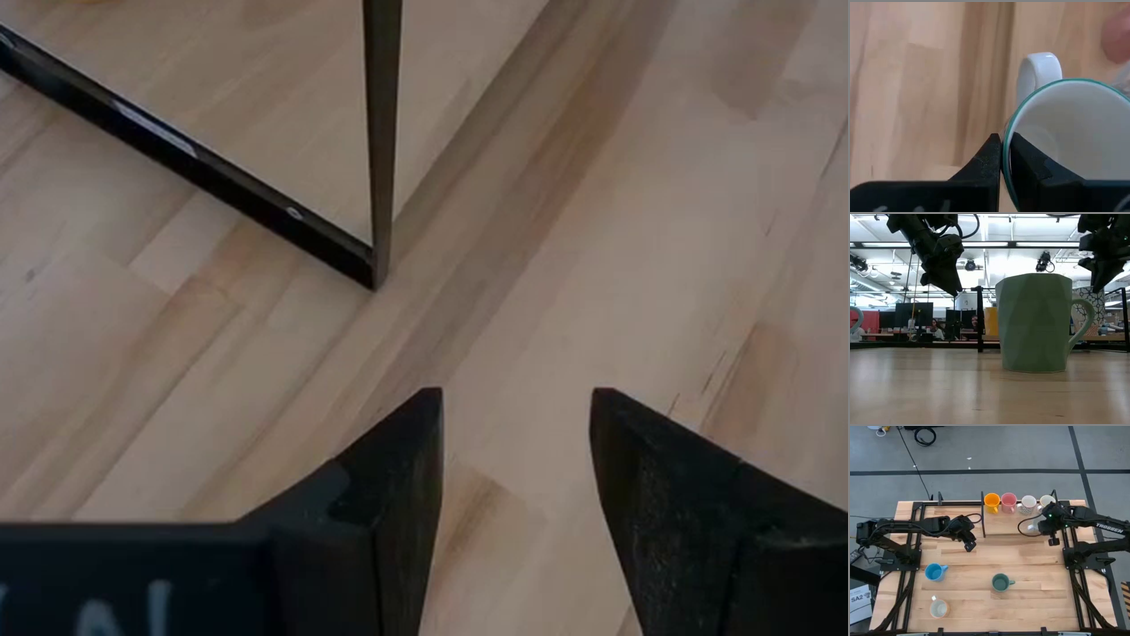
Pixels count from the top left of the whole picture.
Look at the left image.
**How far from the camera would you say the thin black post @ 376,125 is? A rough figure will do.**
13 cm

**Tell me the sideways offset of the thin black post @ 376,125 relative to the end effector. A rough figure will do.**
left: 3 cm

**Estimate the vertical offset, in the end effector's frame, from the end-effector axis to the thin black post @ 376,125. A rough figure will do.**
up: 5 cm

